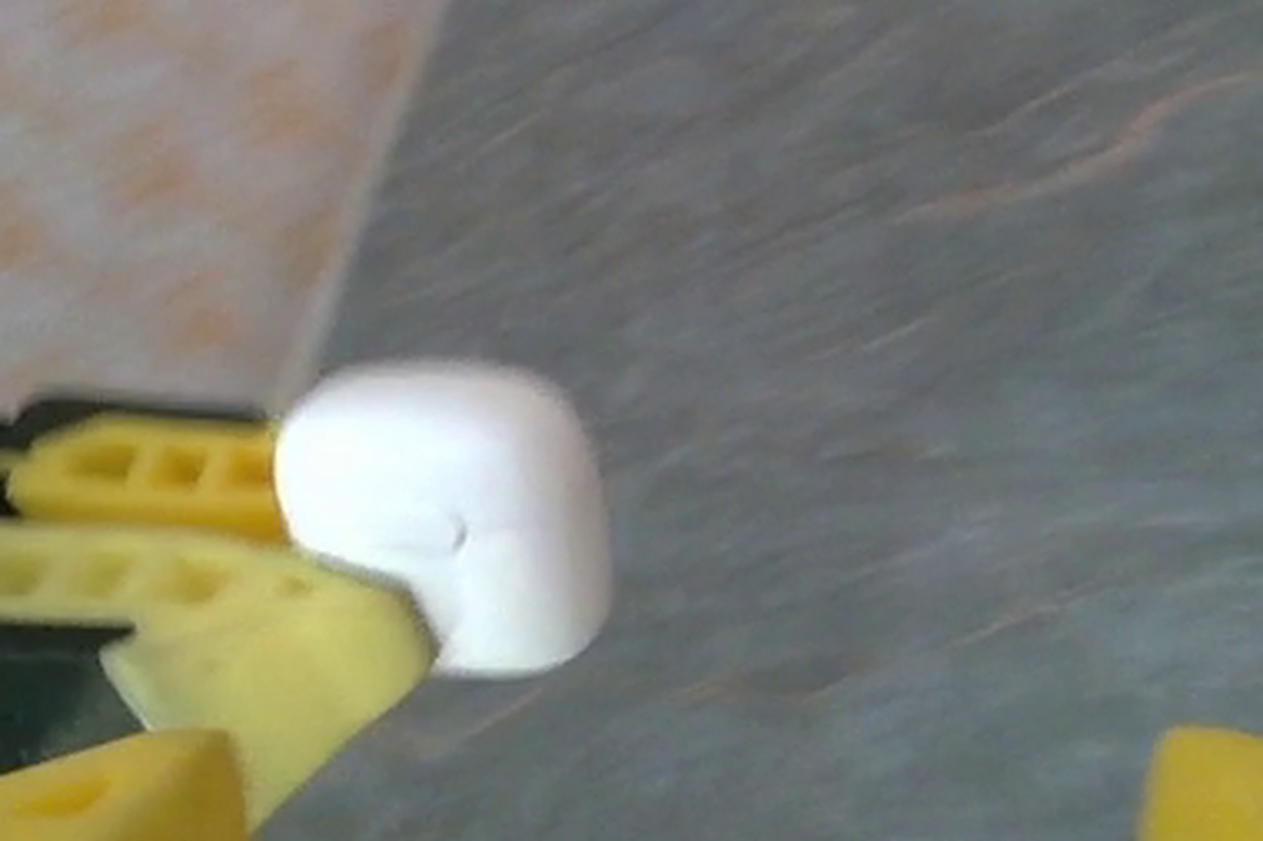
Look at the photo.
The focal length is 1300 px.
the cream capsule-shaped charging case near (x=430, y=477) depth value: 7 inches
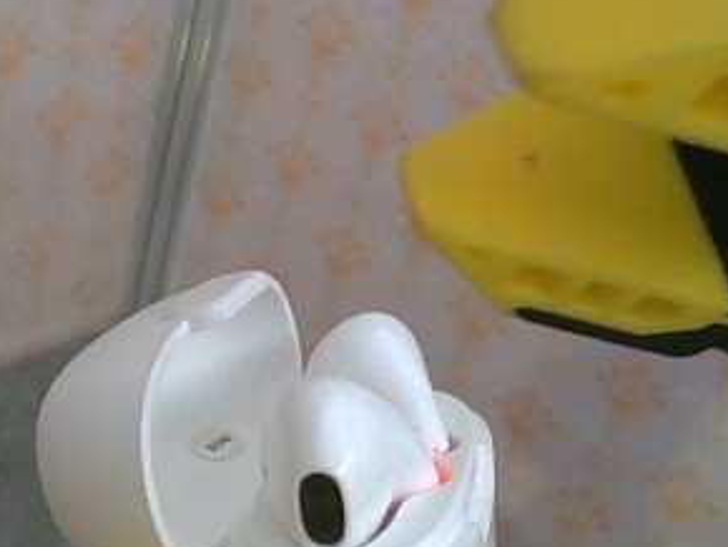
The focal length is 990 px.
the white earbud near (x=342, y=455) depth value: 3 inches
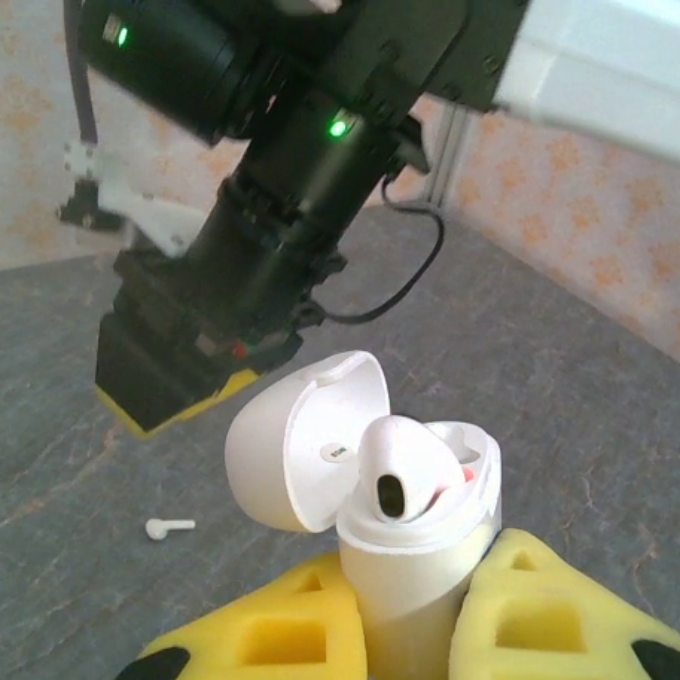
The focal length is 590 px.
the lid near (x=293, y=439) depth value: 3 inches
